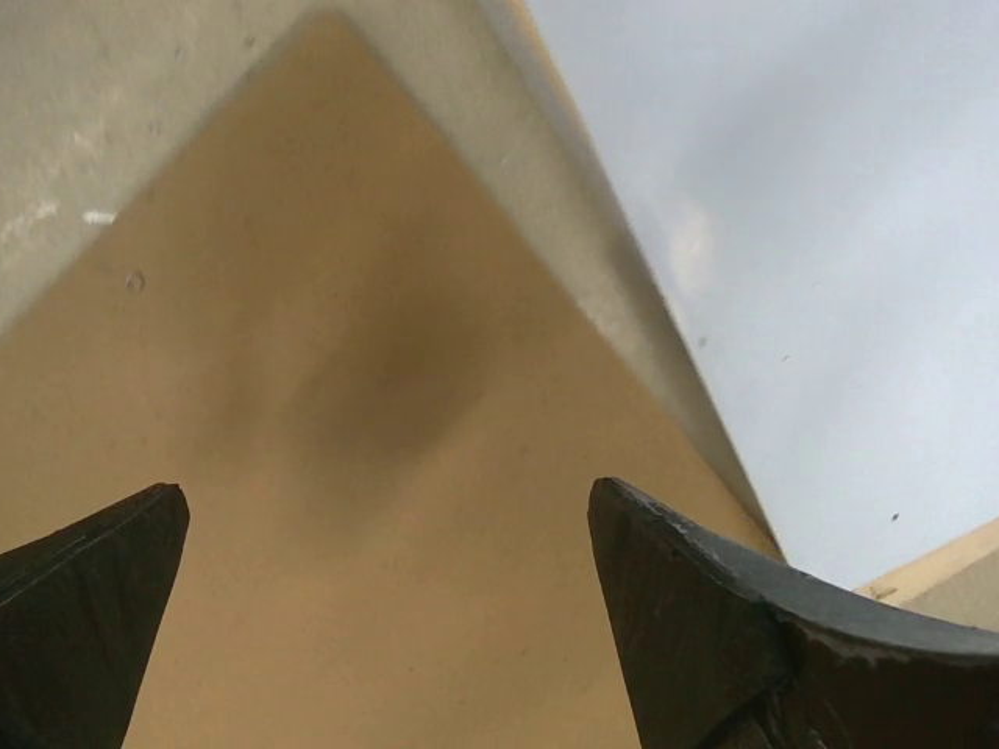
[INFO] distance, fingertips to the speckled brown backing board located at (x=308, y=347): 58mm
